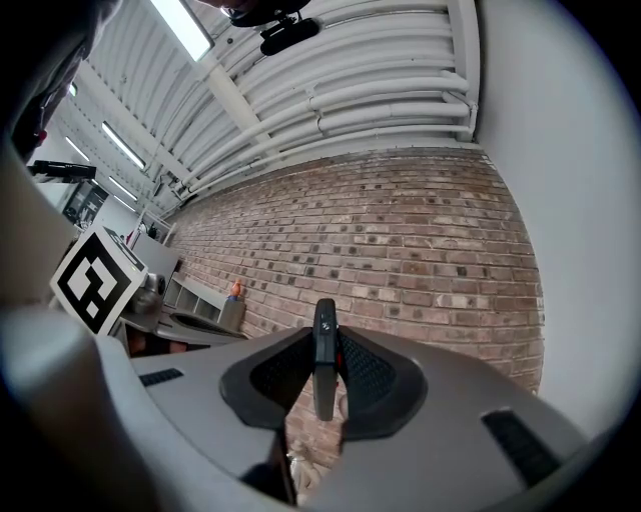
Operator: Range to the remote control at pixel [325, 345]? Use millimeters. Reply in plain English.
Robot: The remote control at pixel [325, 345] is at a depth of 92 mm.
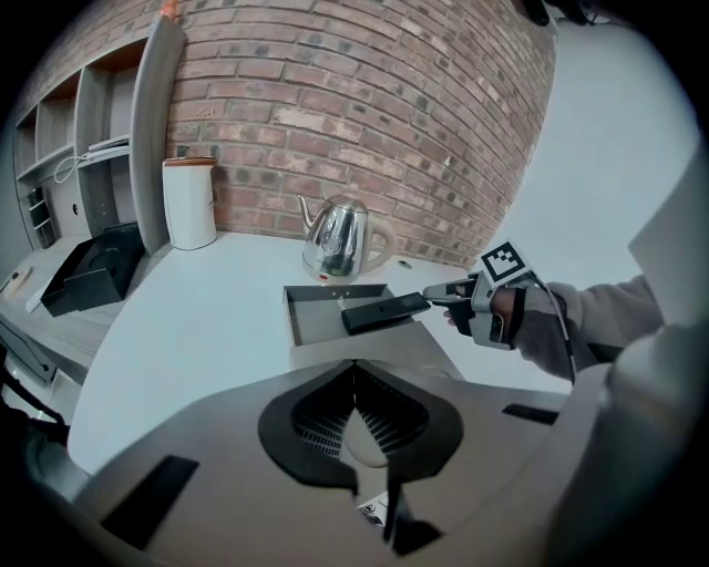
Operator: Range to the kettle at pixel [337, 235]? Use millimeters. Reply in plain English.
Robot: The kettle at pixel [337, 235] is at a depth of 335 mm.
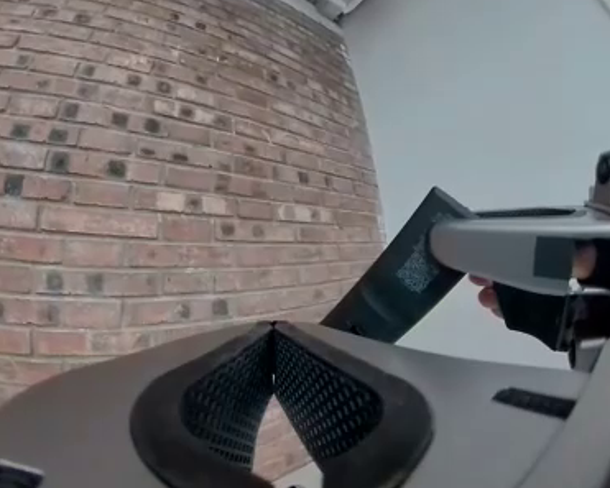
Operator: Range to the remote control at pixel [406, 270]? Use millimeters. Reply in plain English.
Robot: The remote control at pixel [406, 270] is at a depth of 140 mm.
